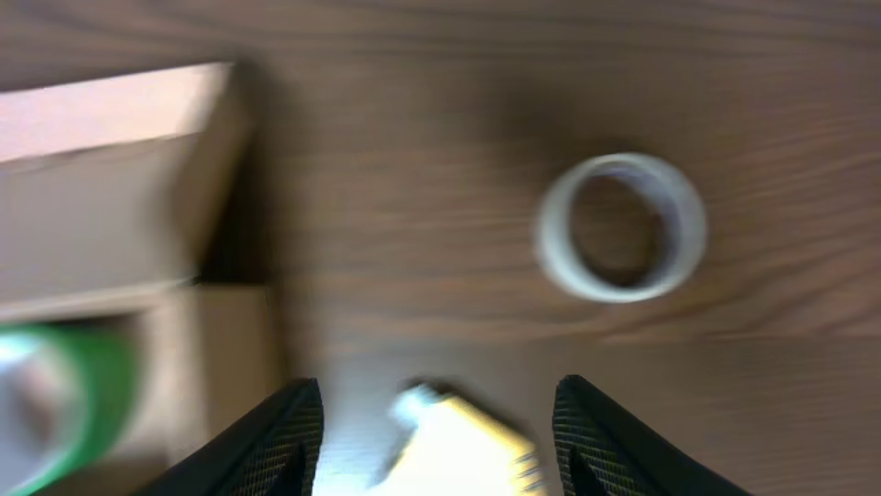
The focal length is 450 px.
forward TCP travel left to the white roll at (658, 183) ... 8.0 inches
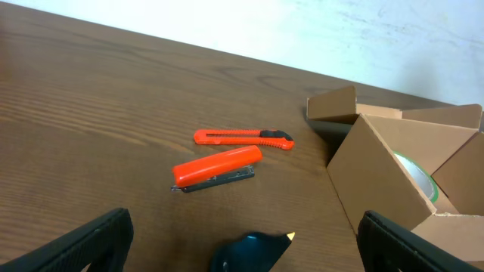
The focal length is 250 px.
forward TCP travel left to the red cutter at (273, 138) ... 9.9 inches
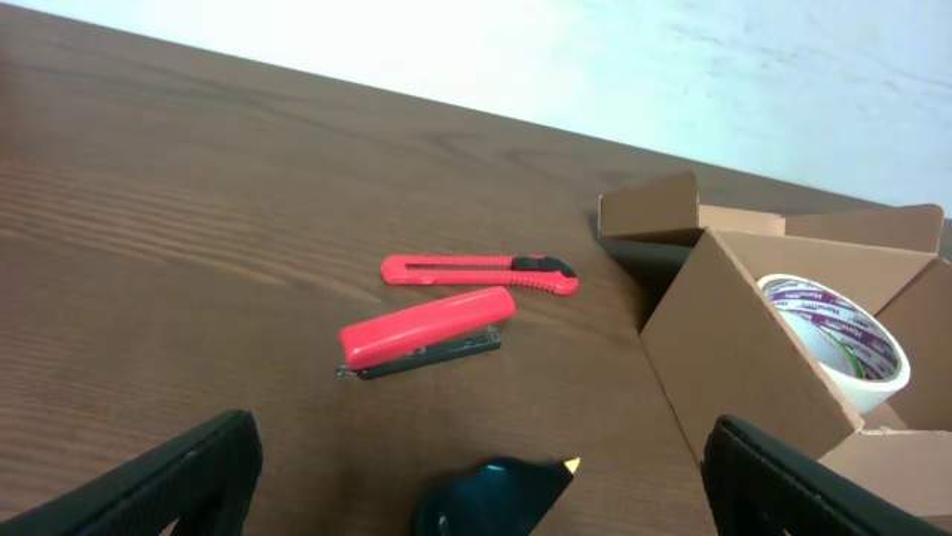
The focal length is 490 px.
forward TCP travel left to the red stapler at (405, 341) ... 5.9 inches
